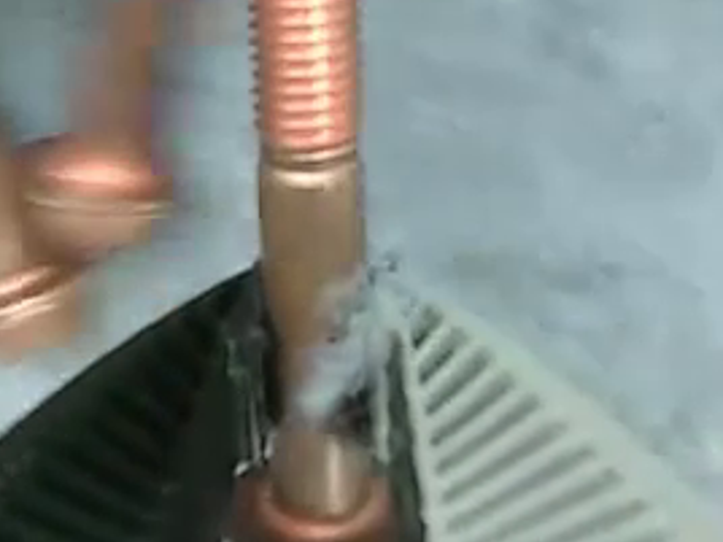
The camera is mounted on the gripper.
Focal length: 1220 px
The copper bolt seen at x=300, y=25 and the point at x=241, y=39: which is further from the camera?
(A) the copper bolt seen at x=300, y=25
(B) the point at x=241, y=39
(B)
Estimate the distance that separates the copper bolt seen at x=300, y=25 and the point at x=662, y=71.
(A) 6.0 centimeters
(B) 2.9 centimeters
(A)
distance from camera to the point at x=662, y=71?
(A) 22.8 centimeters
(B) 34.8 centimeters
(C) 9.8 centimeters
(D) 14.9 centimeters
(D)
